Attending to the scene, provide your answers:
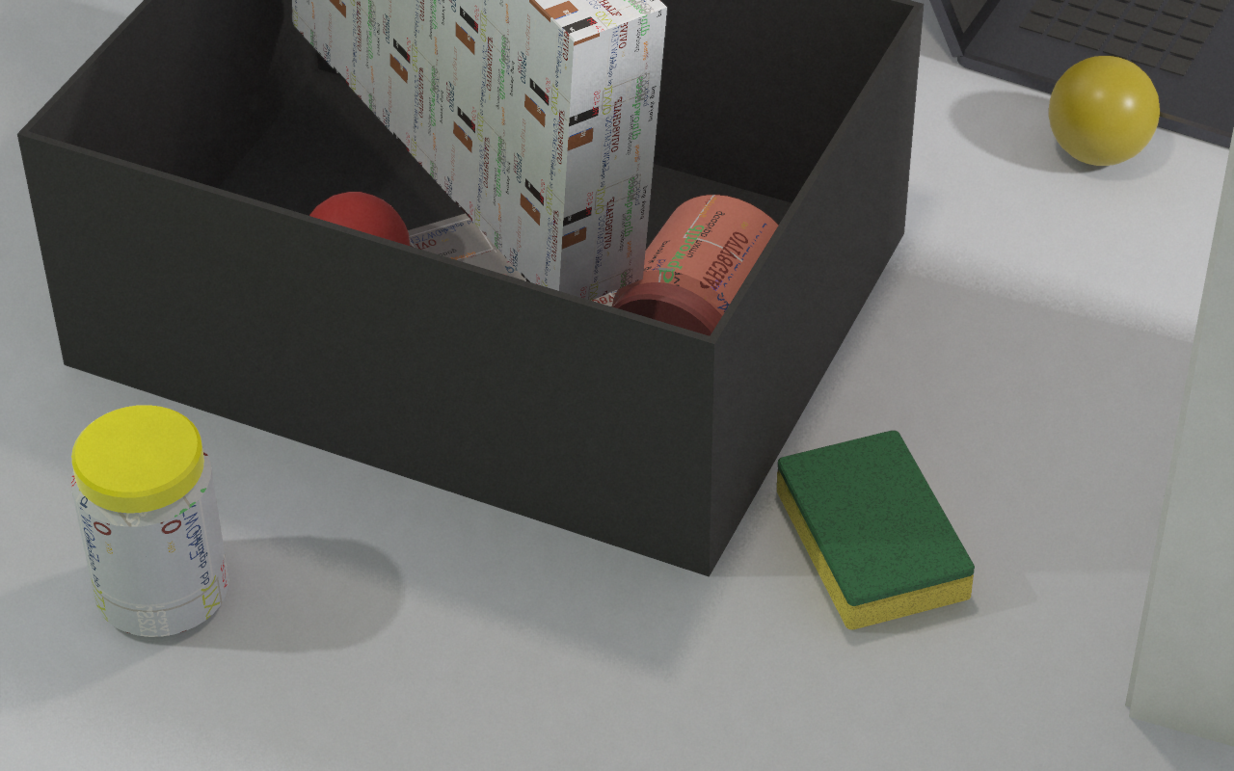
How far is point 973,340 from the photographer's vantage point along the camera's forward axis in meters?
1.607

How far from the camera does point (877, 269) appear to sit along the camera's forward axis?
5.368ft

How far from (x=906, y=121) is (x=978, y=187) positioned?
12.3cm

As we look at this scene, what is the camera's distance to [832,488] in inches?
58.64

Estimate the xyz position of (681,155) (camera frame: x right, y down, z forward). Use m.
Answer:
(0.039, -0.140, 1.703)

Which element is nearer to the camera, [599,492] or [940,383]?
[599,492]

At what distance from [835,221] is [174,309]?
1.188ft

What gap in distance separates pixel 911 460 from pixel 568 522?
0.615 feet

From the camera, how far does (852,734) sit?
1.403 meters

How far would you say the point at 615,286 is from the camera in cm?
150.9

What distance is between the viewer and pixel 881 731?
55.30 inches

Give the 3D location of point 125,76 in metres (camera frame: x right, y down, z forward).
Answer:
(-0.274, -0.172, 1.561)

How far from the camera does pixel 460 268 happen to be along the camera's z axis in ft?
4.599

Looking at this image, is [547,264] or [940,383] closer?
[547,264]

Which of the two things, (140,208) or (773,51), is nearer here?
(140,208)

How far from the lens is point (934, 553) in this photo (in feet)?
4.775

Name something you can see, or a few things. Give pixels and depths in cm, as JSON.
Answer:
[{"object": "sponge", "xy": [874, 529], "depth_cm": 146.8}, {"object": "ball", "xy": [1104, 110], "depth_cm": 167.0}]

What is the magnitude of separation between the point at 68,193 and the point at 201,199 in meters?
0.088
